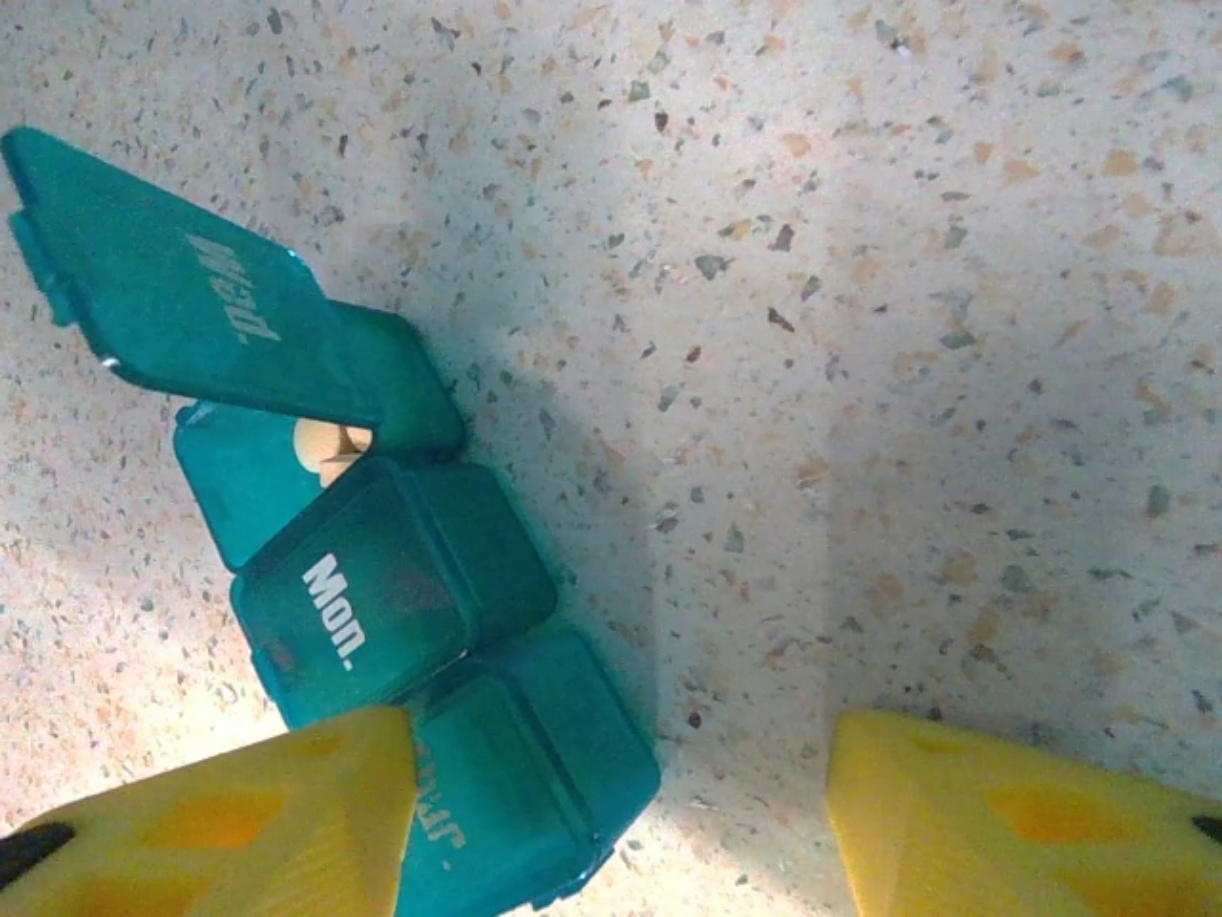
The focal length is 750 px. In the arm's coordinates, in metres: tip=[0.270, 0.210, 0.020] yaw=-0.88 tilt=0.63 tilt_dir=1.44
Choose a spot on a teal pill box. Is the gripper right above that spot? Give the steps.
Teal pill box: at (526, 755)
Spot straight below the gripper: (664, 713)
Gap right in the picture ≈ -0.010 m
Gap up in the picture ≈ -0.001 m
Picture right, in the arm's axes = (cos(yaw), sin(yaw)) = (cos(-0.88), sin(-0.88)) = (0.637, -0.771)
Picture up, in the arm's axes = (-sin(yaw), cos(yaw)) = (0.771, 0.637)
Move = gap right × picture right + gap up × picture up = -0.010 × (0.637, -0.771) + (-0.001) × (0.771, 0.637) = (-0.007, 0.007) m
Target = tip + move = (0.270, 0.210) + (-0.007, 0.007) = (0.263, 0.217) m
Length of the move = √((-0.007)² + 0.007²) = 0.010 m
Lined up (within 0.02 m)? 0.010 < 0.02, so yes
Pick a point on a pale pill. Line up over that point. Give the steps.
Pale pill: at (321, 453)
Spot straight below the gripper: (664, 713)
Gap right in the picture ≈ -0.048 m
Gap up in the picture ≈ 0.037 m
Picture right, in the arm's axes = (cos(yaw), sin(yaw)) = (cos(-0.88), sin(-0.88)) = (0.637, -0.771)
Picture up, in the arm's axes = (-sin(yaw), cos(yaw)) = (0.771, 0.637)
Move = gap right × picture right + gap up × picture up = -0.048 × (0.637, -0.771) + 0.037 × (0.771, 0.637) = (-0.002, 0.061) m
Target = tip + move = (0.270, 0.210) + (-0.002, 0.061) = (0.268, 0.271) m
Length of the move = √((-0.002)² + 0.061²) = 0.061 m
Lined up before moving (within 0.02 m)? 0.061 ≥ 0.02, so no
